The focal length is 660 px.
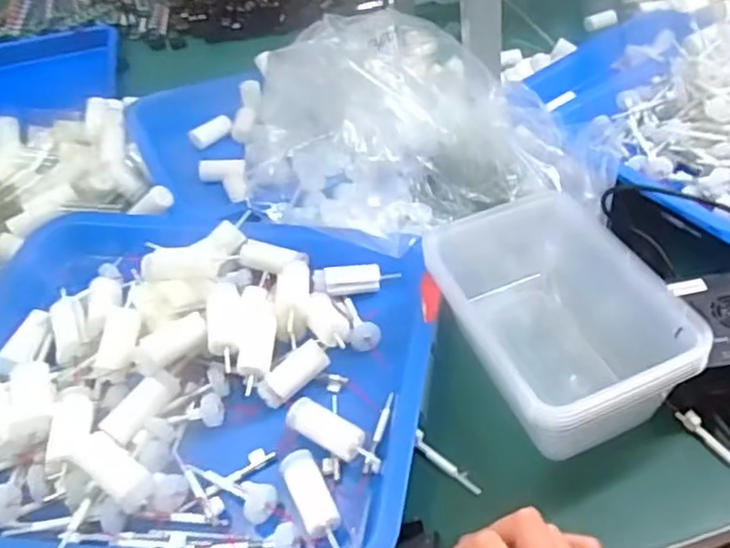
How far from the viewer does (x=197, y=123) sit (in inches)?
26.72

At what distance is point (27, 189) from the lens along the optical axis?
61.1 cm

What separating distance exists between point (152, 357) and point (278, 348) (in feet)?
0.258

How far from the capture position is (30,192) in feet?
2.002

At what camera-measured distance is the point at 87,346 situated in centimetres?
47.1

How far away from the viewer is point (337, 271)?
498 millimetres

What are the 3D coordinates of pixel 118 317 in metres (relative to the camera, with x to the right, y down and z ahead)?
(-0.162, 0.028, 0.464)

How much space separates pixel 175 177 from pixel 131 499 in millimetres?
301

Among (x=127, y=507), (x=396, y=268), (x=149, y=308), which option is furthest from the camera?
(x=396, y=268)

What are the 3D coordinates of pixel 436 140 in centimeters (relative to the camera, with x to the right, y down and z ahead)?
(6.6, -12.1, 58.9)

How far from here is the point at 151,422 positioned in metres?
0.435

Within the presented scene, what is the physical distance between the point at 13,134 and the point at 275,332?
0.381 m

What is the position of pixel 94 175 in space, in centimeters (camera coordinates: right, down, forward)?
(-23.1, -8.7, 59.5)

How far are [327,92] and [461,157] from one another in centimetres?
13.2

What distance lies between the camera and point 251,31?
35.10 inches

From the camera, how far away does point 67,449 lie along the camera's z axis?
1.368 ft

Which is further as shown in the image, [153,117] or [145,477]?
[153,117]

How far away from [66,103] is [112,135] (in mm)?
225

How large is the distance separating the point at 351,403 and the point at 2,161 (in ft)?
1.326

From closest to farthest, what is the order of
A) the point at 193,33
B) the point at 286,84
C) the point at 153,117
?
the point at 286,84, the point at 153,117, the point at 193,33

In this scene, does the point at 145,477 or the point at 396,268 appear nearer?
the point at 145,477

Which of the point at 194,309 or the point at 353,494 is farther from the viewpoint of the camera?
the point at 194,309

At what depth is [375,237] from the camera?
1.604 feet
